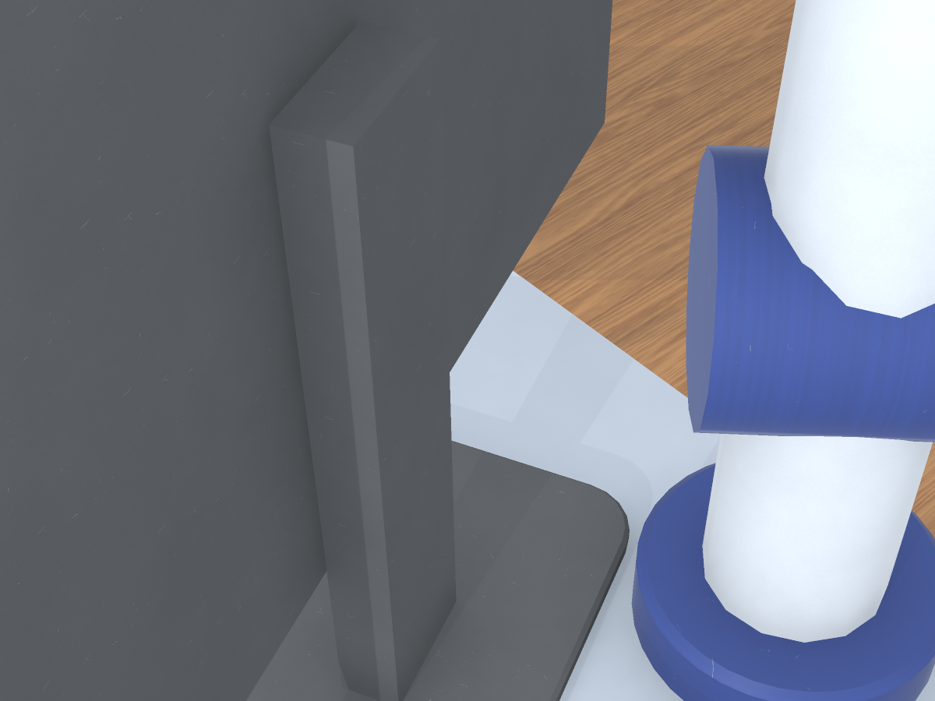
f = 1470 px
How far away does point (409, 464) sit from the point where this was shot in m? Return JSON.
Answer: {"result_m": 0.500}
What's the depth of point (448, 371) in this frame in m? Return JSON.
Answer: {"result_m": 0.512}
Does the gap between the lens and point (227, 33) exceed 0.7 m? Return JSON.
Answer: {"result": false}
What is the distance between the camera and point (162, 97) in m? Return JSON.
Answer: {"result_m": 0.340}
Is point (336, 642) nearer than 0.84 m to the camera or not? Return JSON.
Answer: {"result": true}
